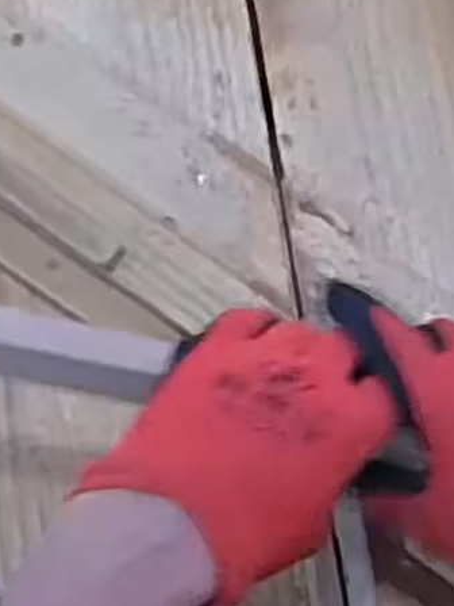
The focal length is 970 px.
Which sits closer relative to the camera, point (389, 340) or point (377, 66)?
point (389, 340)

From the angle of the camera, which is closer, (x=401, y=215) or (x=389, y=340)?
(x=389, y=340)

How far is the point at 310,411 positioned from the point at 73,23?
40.0 centimetres

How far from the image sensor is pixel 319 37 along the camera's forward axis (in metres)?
0.64

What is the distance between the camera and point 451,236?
1.934ft

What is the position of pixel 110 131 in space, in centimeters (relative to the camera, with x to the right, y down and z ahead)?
(-6.9, -10.0, 61.8)

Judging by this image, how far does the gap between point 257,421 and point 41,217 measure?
0.28 metres

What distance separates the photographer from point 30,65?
64.0 centimetres

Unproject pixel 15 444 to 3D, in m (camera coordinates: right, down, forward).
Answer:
(-0.130, 0.088, 0.602)

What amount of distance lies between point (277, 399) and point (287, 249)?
0.798 ft

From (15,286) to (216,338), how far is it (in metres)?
0.26

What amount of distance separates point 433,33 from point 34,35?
0.813ft

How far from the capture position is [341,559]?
1.665 feet

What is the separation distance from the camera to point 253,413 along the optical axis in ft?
1.13

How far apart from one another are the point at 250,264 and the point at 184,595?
292 mm

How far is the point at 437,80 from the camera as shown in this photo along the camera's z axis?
616mm

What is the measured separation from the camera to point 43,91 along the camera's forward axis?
24.80 inches

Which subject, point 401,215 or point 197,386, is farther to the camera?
point 401,215

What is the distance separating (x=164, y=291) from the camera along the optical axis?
0.57m

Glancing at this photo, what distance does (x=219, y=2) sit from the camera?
2.160 feet

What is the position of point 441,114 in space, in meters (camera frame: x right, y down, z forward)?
(0.132, -0.113, 0.610)
